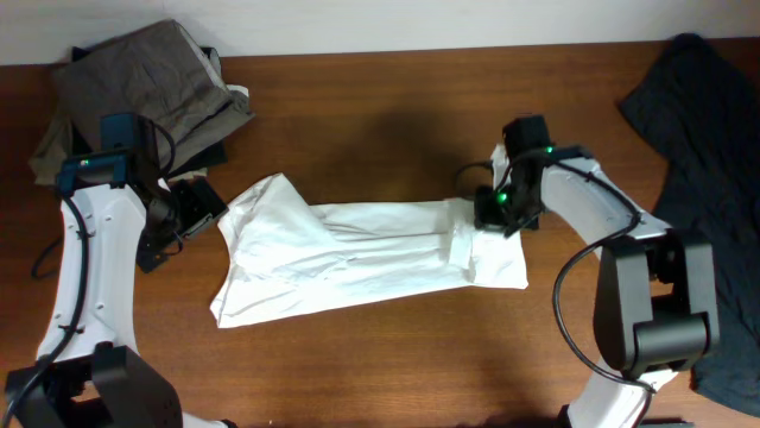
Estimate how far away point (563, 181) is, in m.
0.627
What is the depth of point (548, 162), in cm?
66.6
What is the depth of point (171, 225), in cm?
67.8
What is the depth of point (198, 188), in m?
0.755
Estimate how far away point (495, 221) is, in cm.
83.3
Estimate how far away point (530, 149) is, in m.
0.746
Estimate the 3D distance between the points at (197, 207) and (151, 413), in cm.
33.8
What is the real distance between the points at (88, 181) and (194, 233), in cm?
20.8
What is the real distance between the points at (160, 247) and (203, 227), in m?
0.060
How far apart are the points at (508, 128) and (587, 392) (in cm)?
36.9
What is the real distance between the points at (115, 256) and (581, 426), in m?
0.557
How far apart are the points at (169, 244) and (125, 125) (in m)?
0.166
